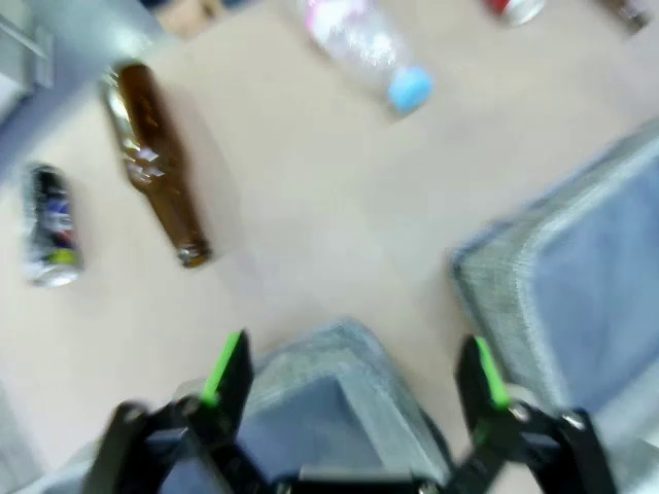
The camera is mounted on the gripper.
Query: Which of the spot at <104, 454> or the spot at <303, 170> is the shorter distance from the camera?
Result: spot at <104, 454>
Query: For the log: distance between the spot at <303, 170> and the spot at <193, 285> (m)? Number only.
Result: 0.116
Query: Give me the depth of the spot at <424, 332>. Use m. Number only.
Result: 0.236
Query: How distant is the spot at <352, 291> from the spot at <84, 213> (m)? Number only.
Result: 0.231
